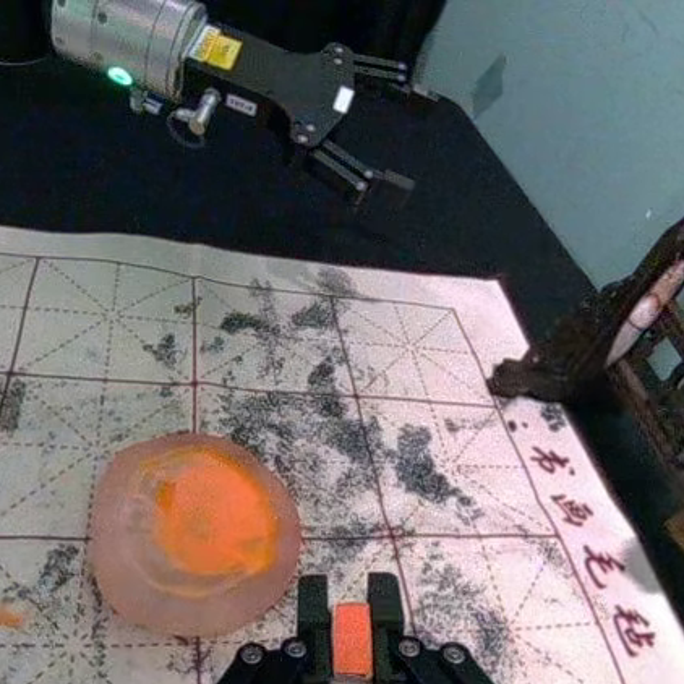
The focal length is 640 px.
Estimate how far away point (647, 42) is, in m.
0.53
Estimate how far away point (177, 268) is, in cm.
43.9
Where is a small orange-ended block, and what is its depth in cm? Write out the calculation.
Position in the image: (350, 619)
Opposite edges: (352, 603), (352, 676)
Span in the image = 676 − 603 = 73 px
Real span ≈ 1.6 cm
Distance from the camera = focal length × real span / span in the image = 640 × 1.6 / 73 = 14.0 cm
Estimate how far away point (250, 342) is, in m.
0.41
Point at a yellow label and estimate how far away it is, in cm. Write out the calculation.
Position in the image: (218, 49)
Opposite edges: (200, 40), (236, 58)
Span in the image = √((236 − 200)² + (58 − 40)²) = 40 px
Real span ≈ 2.3 cm
Distance from the camera = focal length × real span / span in the image = 640 × 2.3 / 40 = 36.8 cm
